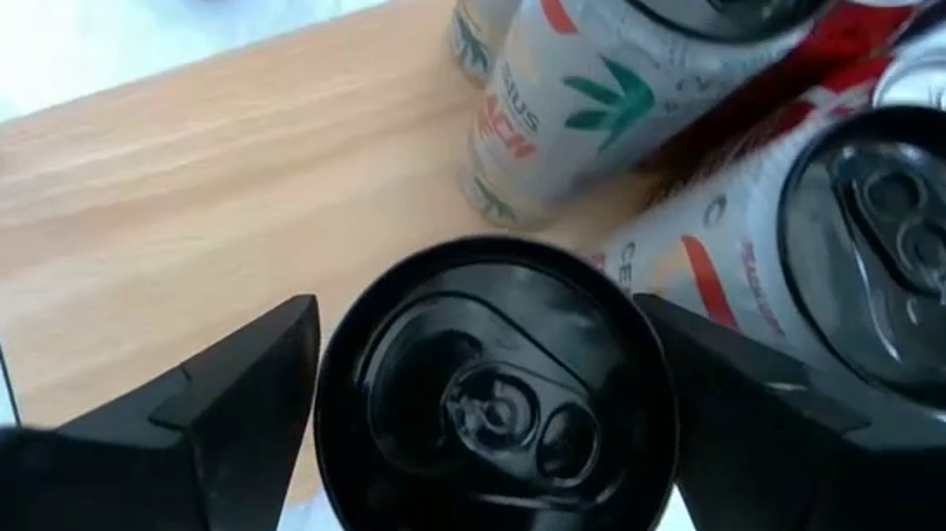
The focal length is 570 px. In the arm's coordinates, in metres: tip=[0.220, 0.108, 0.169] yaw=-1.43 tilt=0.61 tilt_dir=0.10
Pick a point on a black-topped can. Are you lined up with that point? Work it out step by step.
Black-topped can: at (495, 391)
Going straight down, the gripper lands at: (475, 332)
Offset right in the picture ≈ 0.002 m
Offset up in the picture ≈ -0.010 m
Picture right, in the arm's axes = (cos(yaw), sin(yaw)) = (cos(-1.43), sin(-1.43)) = (0.140, -0.990)
Picture up, in the arm's axes = (-sin(yaw), cos(yaw)) = (0.990, 0.140)
Move = offset right * picture right + offset up * picture up = 0.002 * (0.140, -0.990) + (-0.010) * (0.990, 0.140) = (-0.010, -0.003) m
New position = tip + move = (0.220, 0.108) + (-0.010, -0.003) = (0.210, 0.105) m
Length of the move = sqrt((-0.010)^2 + (-0.003)^2) = 0.010 m
Lined up (within 0.02 m)? 0.010 < 0.02, so yes
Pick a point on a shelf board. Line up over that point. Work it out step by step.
Shelf board: at (184, 166)
Going straight down, the gripper lands at: (475, 332)
Offset right in the picture ≈ -0.111 m
Offset up in the picture ≈ 0.081 m
Picture right, in the arm's axes = (cos(yaw), sin(yaw)) = (cos(-1.43), sin(-1.43)) = (0.140, -0.990)
Picture up, in the arm's axes = (-sin(yaw), cos(yaw)) = (0.990, 0.140)
Move = offset right * picture right + offset up * picture up = -0.111 * (0.140, -0.990) + 0.081 * (0.990, 0.140) = (0.065, 0.121) m
New position = tip + move = (0.220, 0.108) + (0.065, 0.121) = (0.285, 0.229) m
Length of the move = sqrt(0.065^2 + 0.121^2) = 0.137 m
Lined up to begin with (within 0.02 m)? 0.137 >= 0.02, so no
